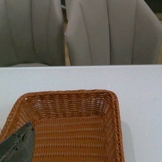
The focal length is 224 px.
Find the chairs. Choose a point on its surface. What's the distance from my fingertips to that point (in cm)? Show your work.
Where the fingertips would meet: pixel (126, 130), depth ~ 10.0 cm
Chairs: pixel (114, 27), depth ~ 106.8 cm
Forward = object depth - fingertip depth = 106.8 - 10.0 = 96.8 cm
Right of the fingertips ~ 1.9 cm
Down from the fingertips ~ -27.5 cm
Distance = sqrt(forward**2 + right**2 + down**2) = sqrt(96.8**2 + 1.9**2 + (-27.5)**2) = 100.6 cm
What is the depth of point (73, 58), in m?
1.02
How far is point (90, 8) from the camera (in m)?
1.03
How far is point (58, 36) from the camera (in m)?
1.18
